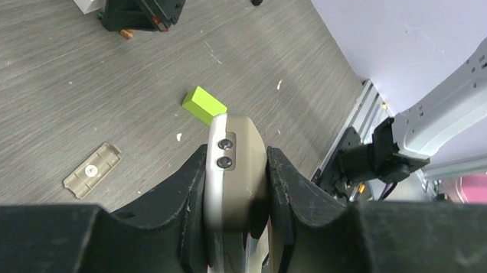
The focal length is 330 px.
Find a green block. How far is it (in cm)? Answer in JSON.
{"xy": [201, 104], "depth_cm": 40.7}
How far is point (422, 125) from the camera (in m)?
0.443
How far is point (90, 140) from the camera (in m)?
0.327
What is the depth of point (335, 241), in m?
0.043
